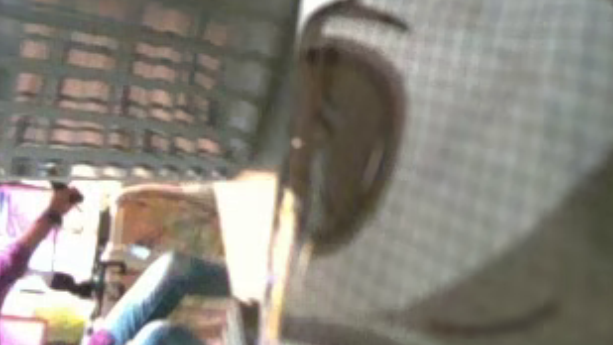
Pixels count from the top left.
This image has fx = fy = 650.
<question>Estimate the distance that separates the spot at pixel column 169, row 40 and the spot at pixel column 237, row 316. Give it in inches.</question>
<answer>10.4 in</answer>
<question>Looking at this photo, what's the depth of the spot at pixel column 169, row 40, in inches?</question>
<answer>21.0 in</answer>
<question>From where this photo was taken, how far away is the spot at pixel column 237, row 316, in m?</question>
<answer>0.632 m</answer>
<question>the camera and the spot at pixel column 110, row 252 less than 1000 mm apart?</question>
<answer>no</answer>
